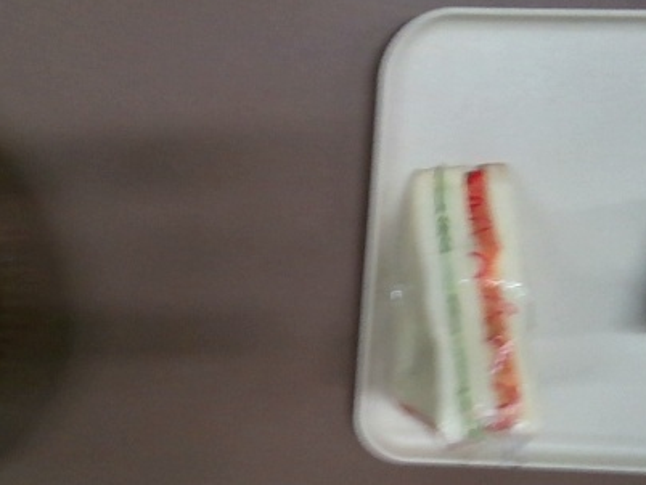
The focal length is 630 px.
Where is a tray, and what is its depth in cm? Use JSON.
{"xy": [617, 113], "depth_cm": 32.9}
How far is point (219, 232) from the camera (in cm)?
36.9
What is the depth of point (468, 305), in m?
0.315
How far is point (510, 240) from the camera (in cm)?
32.5
